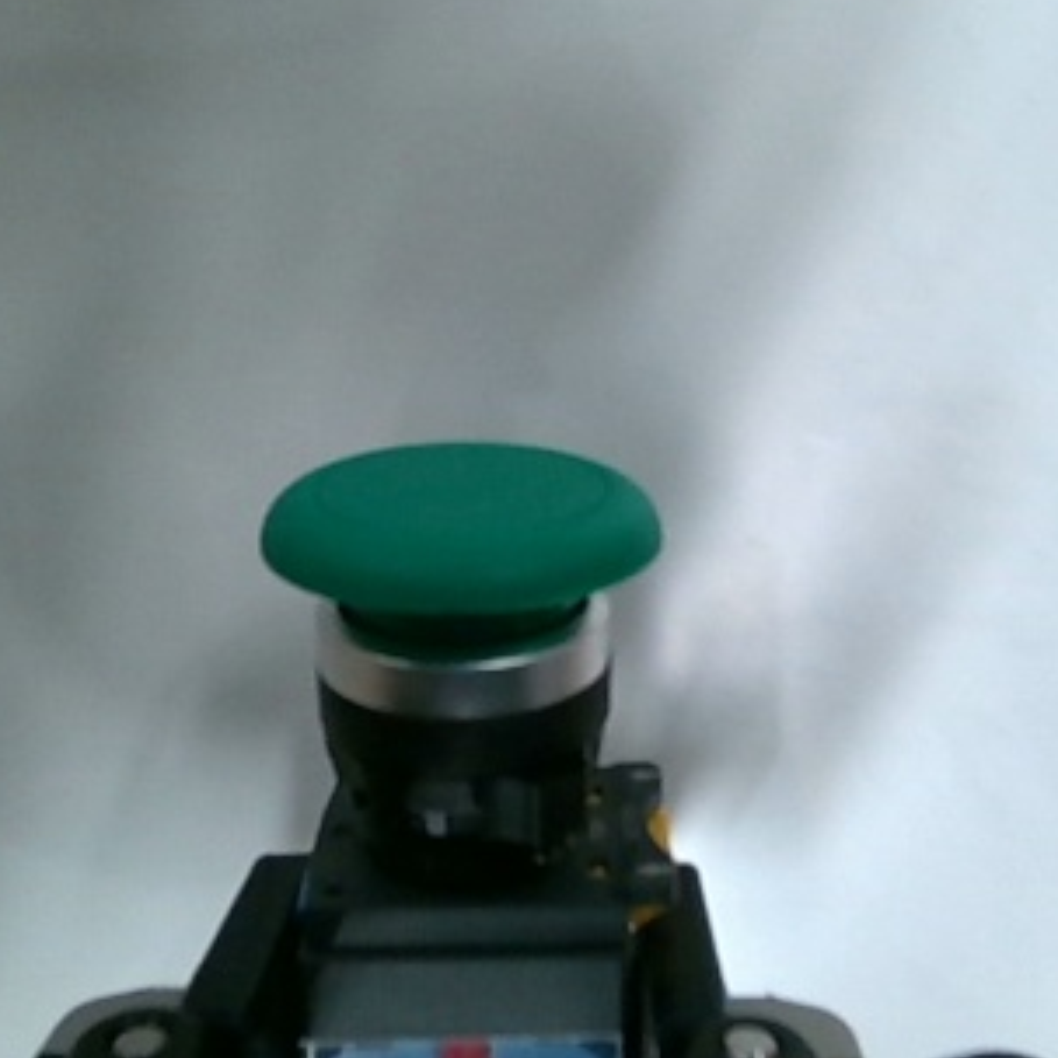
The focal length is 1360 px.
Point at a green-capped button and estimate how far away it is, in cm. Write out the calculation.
Pixel: (462, 532)
Opposite edges: (263, 534), (658, 534)
Apparent size = 658 - 263 = 395 px
Real size ≈ 3.9 cm
Distance from the camera = focal length × real size / apparent size = 1360 × 3.9 / 395 = 13.4 cm
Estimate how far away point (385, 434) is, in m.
0.185
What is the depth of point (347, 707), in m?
0.132
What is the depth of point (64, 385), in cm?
18.4
